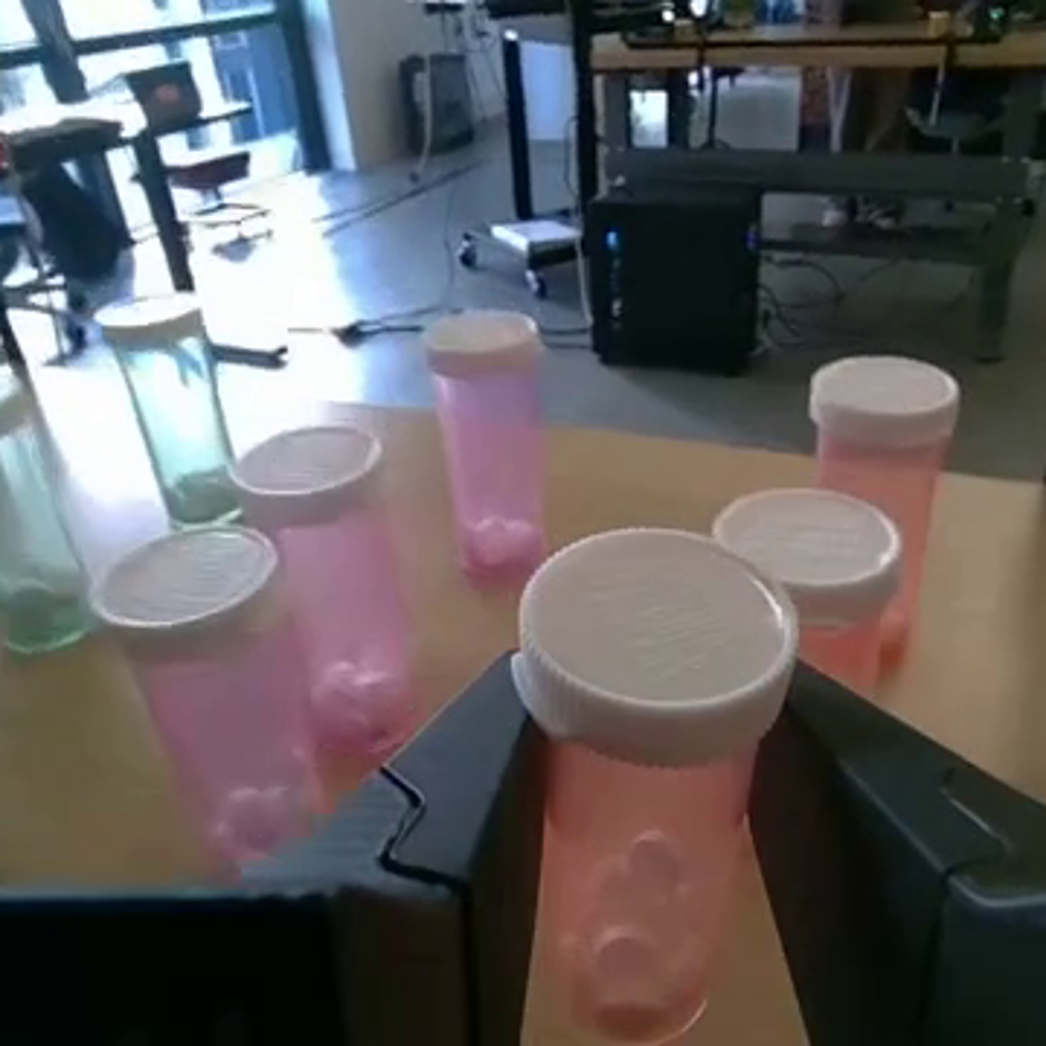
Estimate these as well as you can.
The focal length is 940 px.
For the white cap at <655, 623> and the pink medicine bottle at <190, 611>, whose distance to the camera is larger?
the pink medicine bottle
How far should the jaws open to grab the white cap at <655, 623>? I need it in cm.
about 2.5 cm
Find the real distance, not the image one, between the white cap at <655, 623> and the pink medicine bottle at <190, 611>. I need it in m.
about 0.074 m
